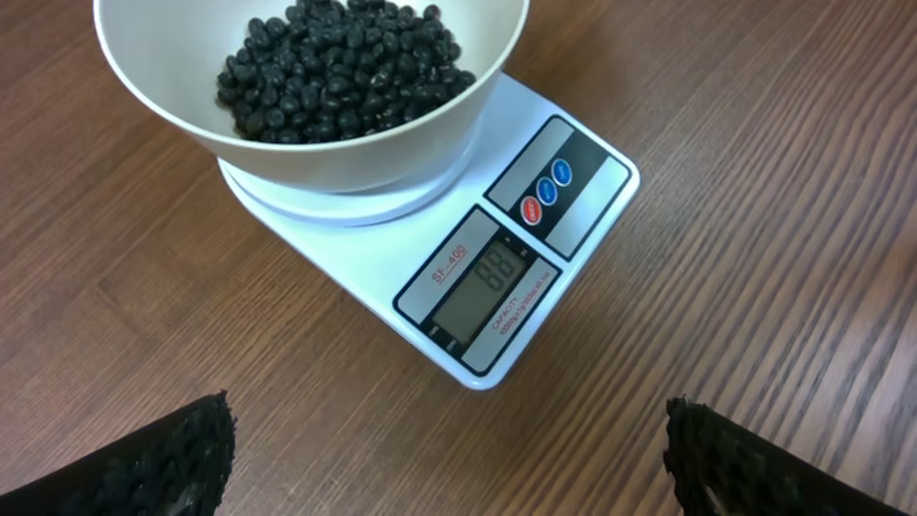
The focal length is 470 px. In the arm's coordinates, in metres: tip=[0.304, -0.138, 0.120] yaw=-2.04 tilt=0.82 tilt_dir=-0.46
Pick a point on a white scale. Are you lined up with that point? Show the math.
White scale: pixel (456, 248)
Going straight down, the gripper lands at: (458, 432)
Error right in the picture ≈ -0.001 m
Error up in the picture ≈ 0.085 m
Picture right, in the arm's axes = (cos(yaw), sin(yaw)) = (cos(-2.04), sin(-2.04)) = (-0.452, -0.892)
Picture up, in the arm's axes = (-sin(yaw), cos(yaw)) = (0.892, -0.452)
Move = error right × picture right + error up × picture up = -0.001 × (-0.452, -0.892) + 0.085 × (0.892, -0.452) = (0.076, -0.038) m
Goal = tip + move = (0.304, -0.138) + (0.076, -0.038) = (0.380, -0.176) m
Length of the move = √(0.076² + (-0.038)²) = 0.085 m
Lined up (within 0.02 m)? 0.085 ≥ 0.02, so no
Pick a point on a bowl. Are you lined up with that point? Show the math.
Bowl: pixel (166, 37)
Going straight down, the gripper lands at: (458, 432)
Error right in the picture ≈ -0.131 m
Error up in the picture ≈ 0.162 m
Picture right, in the arm's axes = (cos(yaw), sin(yaw)) = (cos(-2.04), sin(-2.04)) = (-0.452, -0.892)
Picture up, in the arm's axes = (-sin(yaw), cos(yaw)) = (0.892, -0.452)
Move = error right × picture right + error up × picture up = -0.131 × (-0.452, -0.892) + 0.162 × (0.892, -0.452) = (0.204, 0.044) m
Goal = tip + move = (0.304, -0.138) + (0.204, 0.044) = (0.508, -0.094) m
Length of the move = √(0.204² + 0.044²) = 0.209 m
Lined up (within 0.02 m)? 0.209 ≥ 0.02, so no
